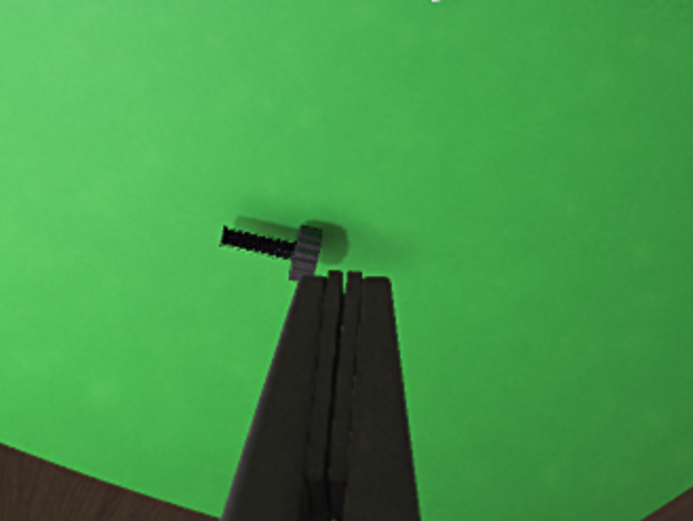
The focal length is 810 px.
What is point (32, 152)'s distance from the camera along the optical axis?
393mm

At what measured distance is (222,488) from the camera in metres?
0.620

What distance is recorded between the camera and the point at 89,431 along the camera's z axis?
1.891 ft

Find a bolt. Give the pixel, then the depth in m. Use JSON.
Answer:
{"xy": [289, 252], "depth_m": 0.405}

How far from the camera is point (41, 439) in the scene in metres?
0.594

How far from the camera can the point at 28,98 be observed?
1.210 ft

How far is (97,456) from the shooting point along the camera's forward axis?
602mm

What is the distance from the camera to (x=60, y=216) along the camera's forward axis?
1.388ft

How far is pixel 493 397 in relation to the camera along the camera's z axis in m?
0.512
